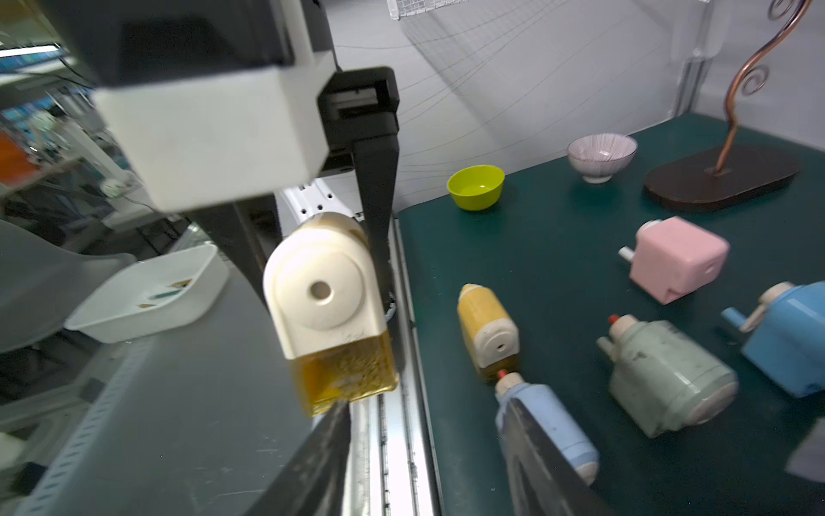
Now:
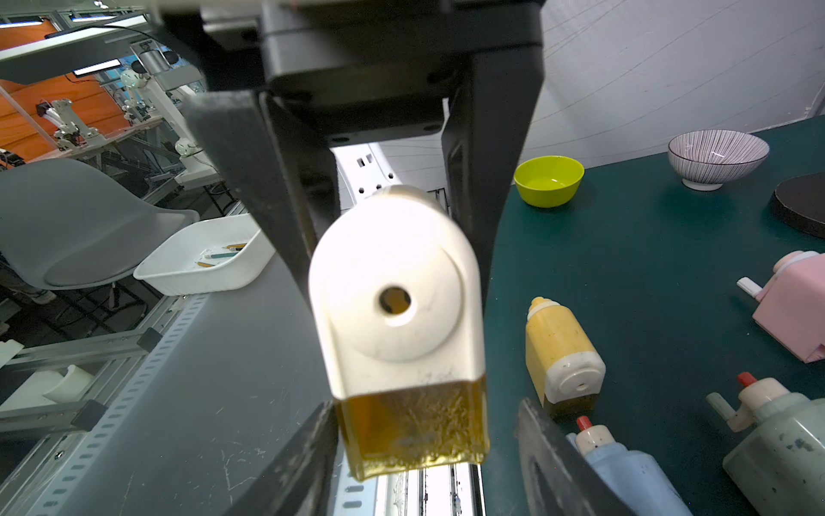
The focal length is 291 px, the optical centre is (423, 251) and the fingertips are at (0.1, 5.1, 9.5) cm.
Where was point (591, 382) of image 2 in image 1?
[507, 343]
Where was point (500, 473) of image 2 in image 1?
[449, 436]
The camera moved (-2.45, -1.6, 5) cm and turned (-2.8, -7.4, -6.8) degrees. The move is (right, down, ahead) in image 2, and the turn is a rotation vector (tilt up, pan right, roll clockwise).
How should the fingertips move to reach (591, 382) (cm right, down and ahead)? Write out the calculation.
In image 1: (507, 343)
Lens distortion: small
Corrected for the turn = (507, 343) rotated by (2.8, 7.4, 6.8) degrees = (537, 343)
Disparity in x = 537 - 591 = -54 px
Pixels from centre = 537 - 423 = 114 px
Depth = (focal length * move right - pixels from centre * move ahead) / disparity = (291 * (-2.45) - 114 * 5) / (-54) = (-712.95 - 570) / (-54) = -1282.95 / (-54) = 23.8 cm
Right of the camera: about 13.8 cm
Down from the camera: about 10.0 cm
From the fingertips = (right, down, depth) - fingertips = (13.8, 10.0, 23.8) - (0.1, 5.1, 9.5) = (13.7, 4.9, 14.3) cm
Would closing now pinch that exact spot? no
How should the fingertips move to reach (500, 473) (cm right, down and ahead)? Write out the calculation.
In image 1: (449, 436)
Lens distortion: small
Corrected for the turn = (449, 436) rotated by (2.8, 7.4, 6.8) degrees = (465, 423)
Disparity in y = 423 - 473 = -50 px
Pixels from centre = 423 - 251 = 172 px
Depth = (focal length * move down - pixels from centre * move ahead) / disparity = (291 * (-1.6) - 172 * 5) / (-50) = (-465.6 - 860) / (-50) = -1325.6 / (-50) = 26.5 cm
Right of the camera: about 7.0 cm
Down from the camera: about 18.9 cm
From the fingertips = (right, down, depth) - fingertips = (7.0, 18.9, 26.5) - (0.1, 5.1, 9.5) = (6.9, 13.8, 17.0) cm
Would closing now pinch that exact spot? no
